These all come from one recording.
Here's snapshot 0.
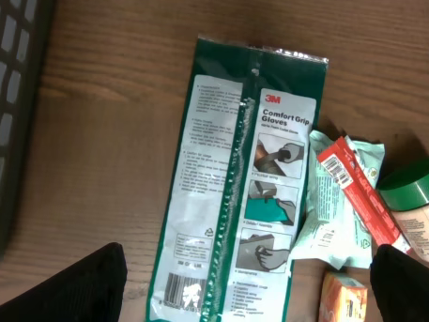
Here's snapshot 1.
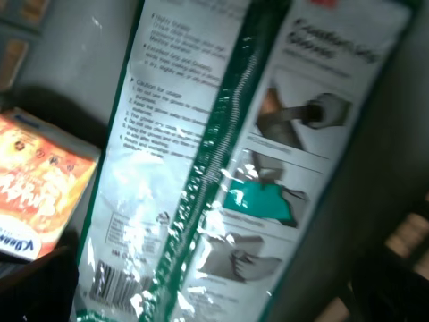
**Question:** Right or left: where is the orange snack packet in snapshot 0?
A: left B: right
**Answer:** B

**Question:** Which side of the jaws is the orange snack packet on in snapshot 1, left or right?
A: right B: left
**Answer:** B

